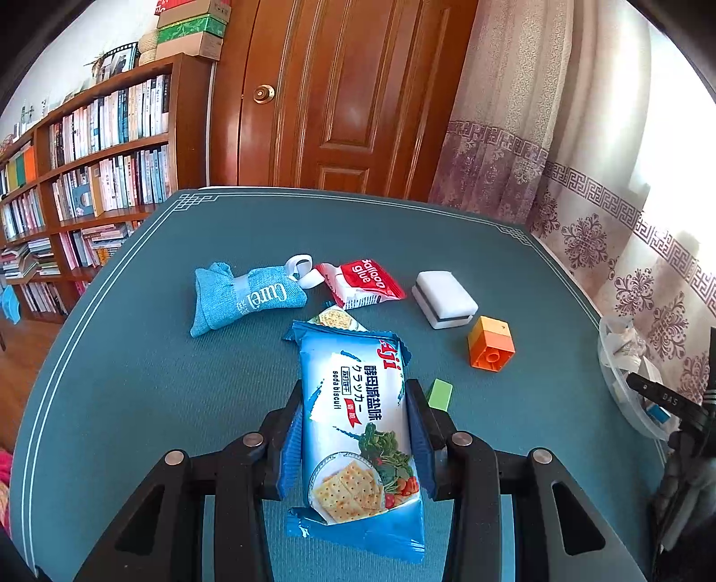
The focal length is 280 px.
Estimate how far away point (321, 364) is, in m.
0.111
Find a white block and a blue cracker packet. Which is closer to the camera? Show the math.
White block: at (443, 300), depth ≈ 25.4 cm
Blue cracker packet: at (361, 488), depth ≈ 8.5 cm
Depths: 8.5 < 25.4
Answer: blue cracker packet
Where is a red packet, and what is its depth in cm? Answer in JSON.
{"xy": [359, 284], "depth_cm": 25.6}
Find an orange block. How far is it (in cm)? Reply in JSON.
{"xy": [491, 344], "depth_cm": 21.9}
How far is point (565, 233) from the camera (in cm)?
47.5
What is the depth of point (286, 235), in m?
0.346
